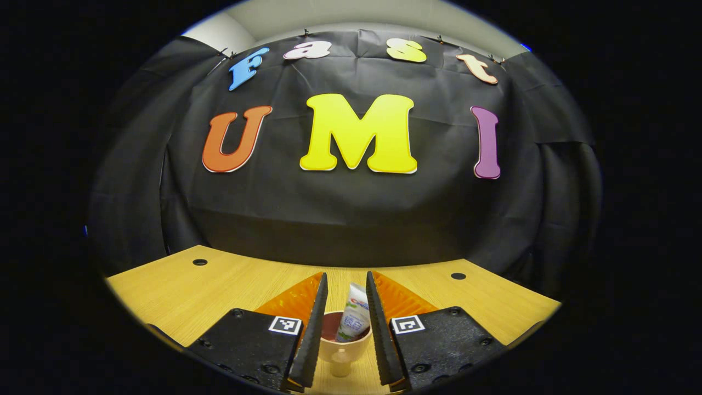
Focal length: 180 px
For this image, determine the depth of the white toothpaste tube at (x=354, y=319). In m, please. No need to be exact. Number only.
0.16

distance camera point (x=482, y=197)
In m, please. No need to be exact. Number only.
0.47

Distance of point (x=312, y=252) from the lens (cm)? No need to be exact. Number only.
51

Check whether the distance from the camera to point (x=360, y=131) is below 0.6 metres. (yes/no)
yes

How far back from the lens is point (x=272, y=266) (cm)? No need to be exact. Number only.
48

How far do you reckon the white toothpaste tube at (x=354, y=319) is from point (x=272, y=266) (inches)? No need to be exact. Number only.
16

